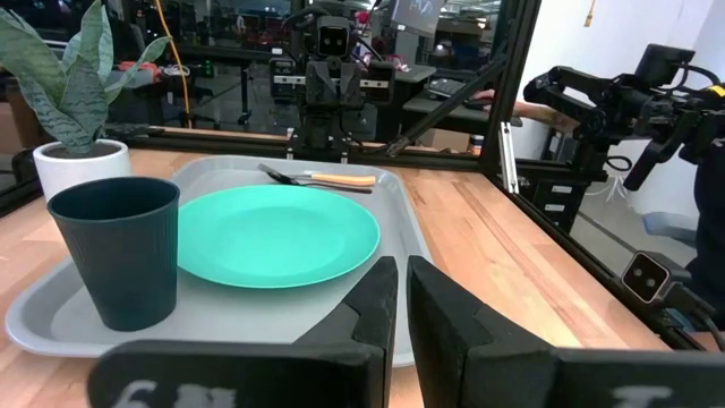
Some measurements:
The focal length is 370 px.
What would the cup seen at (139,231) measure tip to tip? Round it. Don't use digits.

Twelve centimetres.

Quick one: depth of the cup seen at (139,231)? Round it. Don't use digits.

Twenty-six centimetres.

